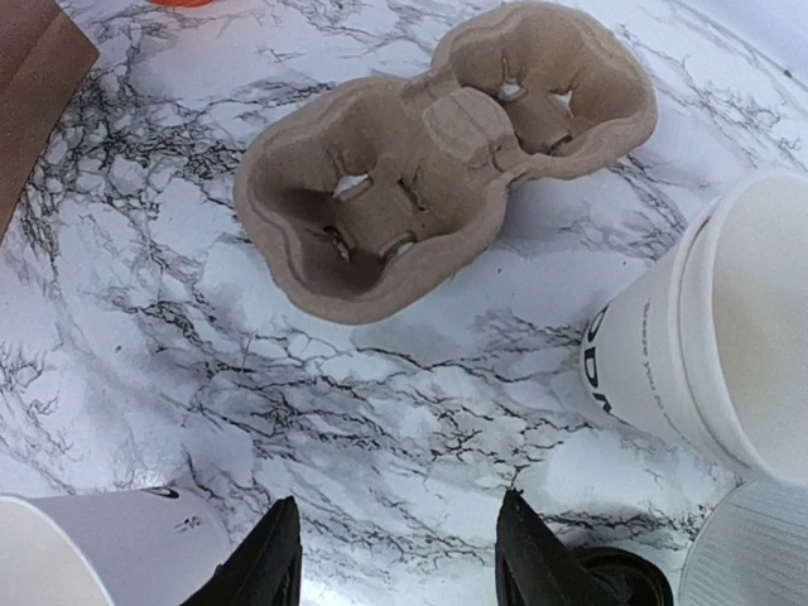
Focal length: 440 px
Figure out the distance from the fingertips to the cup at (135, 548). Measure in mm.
approx. 100 millimetres
